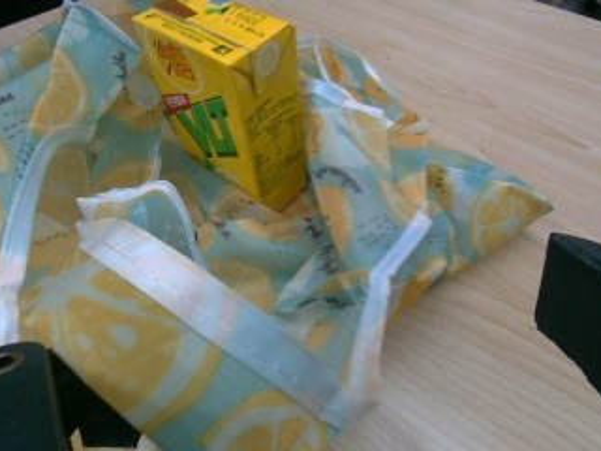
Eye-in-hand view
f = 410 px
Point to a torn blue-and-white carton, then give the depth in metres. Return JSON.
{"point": null, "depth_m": null}

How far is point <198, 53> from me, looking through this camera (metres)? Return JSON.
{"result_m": 0.170}

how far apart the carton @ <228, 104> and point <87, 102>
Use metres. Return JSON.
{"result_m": 0.068}

